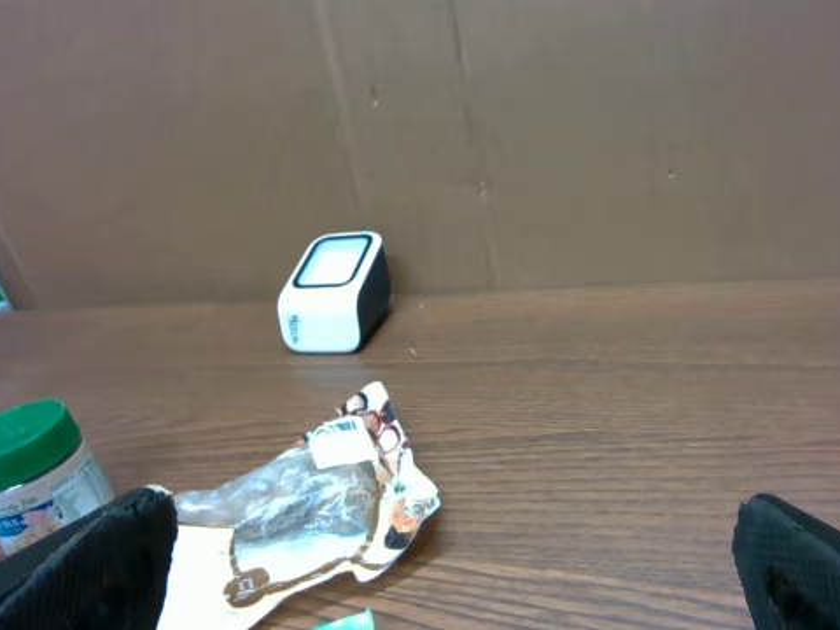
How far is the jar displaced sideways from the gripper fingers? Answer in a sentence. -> My estimate is 26.9 centimetres to the left.
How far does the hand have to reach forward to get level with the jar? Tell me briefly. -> Around 19.6 centimetres to go.
